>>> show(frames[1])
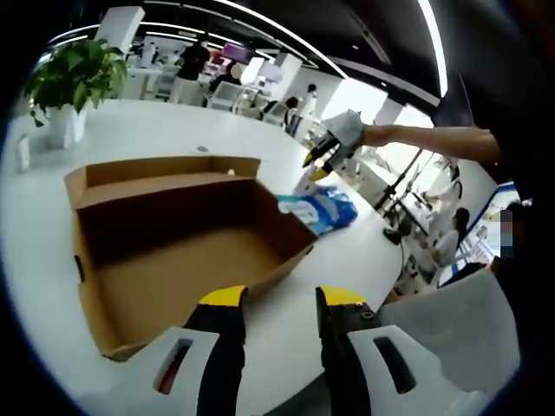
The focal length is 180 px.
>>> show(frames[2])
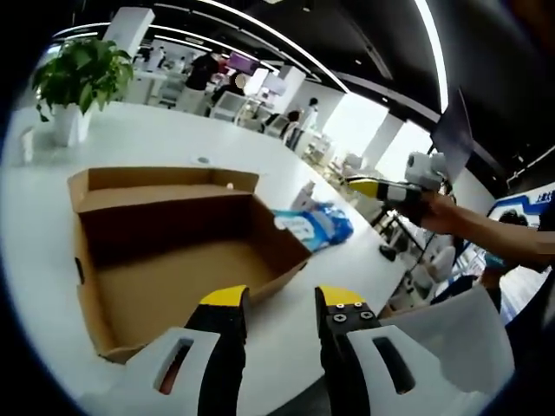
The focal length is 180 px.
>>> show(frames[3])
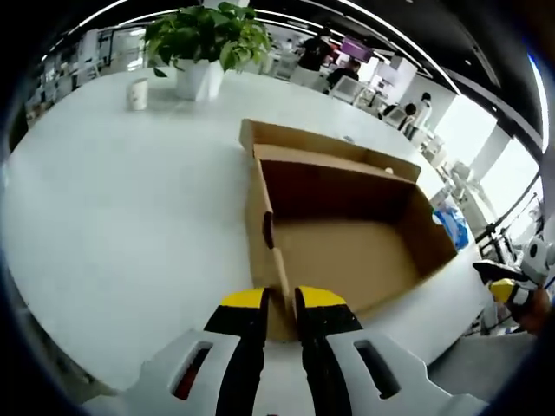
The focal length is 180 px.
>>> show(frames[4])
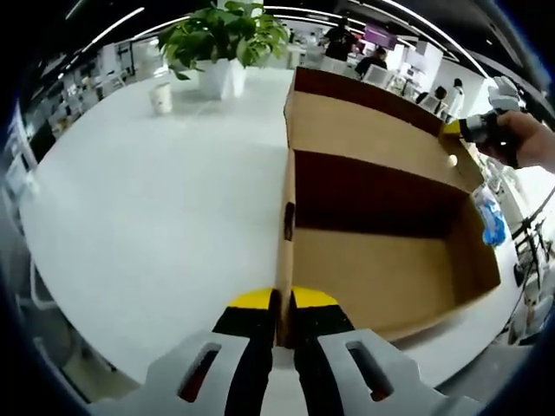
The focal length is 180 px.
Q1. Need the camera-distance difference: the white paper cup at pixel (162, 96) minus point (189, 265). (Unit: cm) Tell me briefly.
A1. About 16.6 cm further away.

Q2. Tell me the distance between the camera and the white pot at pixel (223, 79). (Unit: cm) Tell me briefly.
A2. 38.1 cm, roughly.

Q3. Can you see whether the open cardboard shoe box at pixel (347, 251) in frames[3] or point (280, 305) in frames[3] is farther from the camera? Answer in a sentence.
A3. The open cardboard shoe box at pixel (347, 251) in frames[3] sits farther back.

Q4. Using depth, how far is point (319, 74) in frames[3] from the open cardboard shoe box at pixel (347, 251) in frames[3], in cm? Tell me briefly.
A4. About 289.9 cm, straight-line.

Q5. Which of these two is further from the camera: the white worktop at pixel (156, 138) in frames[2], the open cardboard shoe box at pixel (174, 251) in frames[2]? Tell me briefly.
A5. Looks like the white worktop.

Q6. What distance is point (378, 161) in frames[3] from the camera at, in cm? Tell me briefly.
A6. About 35.9 cm from the camera.

